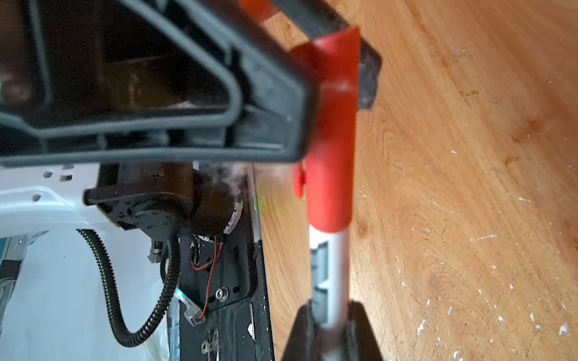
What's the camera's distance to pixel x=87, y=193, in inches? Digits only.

11.0

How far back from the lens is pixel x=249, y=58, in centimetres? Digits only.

5.5

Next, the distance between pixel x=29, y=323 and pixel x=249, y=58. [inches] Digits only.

26.6

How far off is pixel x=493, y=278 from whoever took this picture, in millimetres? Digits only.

236

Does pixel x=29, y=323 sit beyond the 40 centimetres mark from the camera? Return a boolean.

true

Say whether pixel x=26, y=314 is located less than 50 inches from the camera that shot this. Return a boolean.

true

